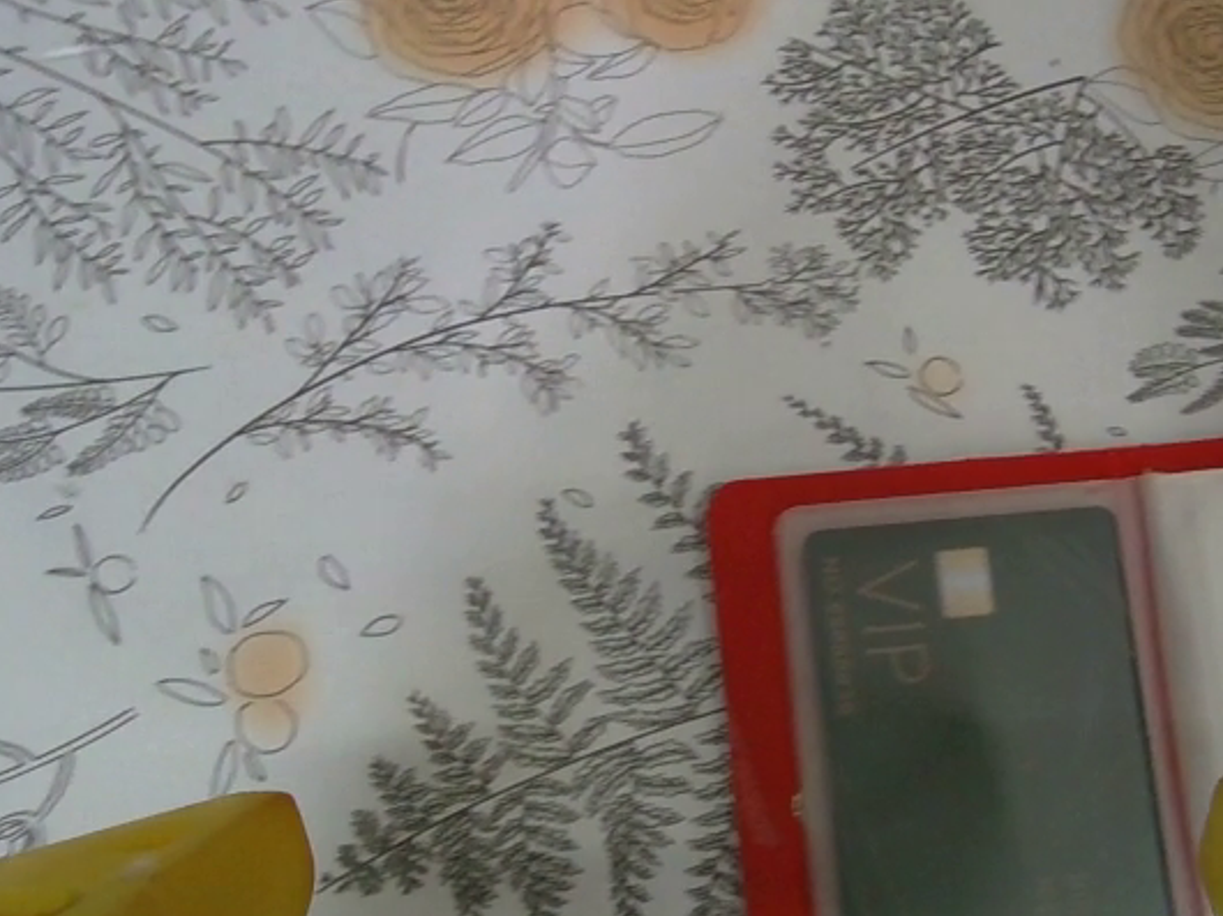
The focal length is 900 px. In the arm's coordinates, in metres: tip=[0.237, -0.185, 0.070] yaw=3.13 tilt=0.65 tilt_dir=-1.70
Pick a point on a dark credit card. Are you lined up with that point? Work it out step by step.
Dark credit card: at (1009, 914)
Spot straight below the gripper: (723, 772)
Offset right in the image ≈ 0.044 m
Offset up in the image ≈ -0.022 m
Image right, in the arm's axes = (cos(yaw), sin(yaw)) = (cos(3.13), sin(3.13)) = (-1.000, 0.012)
Image up, in the arm's axes = (-sin(yaw), cos(yaw)) = (-0.012, -1.000)
Move = offset right × image right + offset up × image up = 0.044 × (-1.000, 0.012) + (-0.022) × (-0.012, -1.000) = (-0.044, 0.023) m
Target = tip + move = (0.237, -0.185) + (-0.044, 0.023) = (0.193, -0.162) m
Length of the move = √((-0.044)² + 0.023²) = 0.050 m
Lined up (within 0.02 m)? 0.050 ≥ 0.02, so no
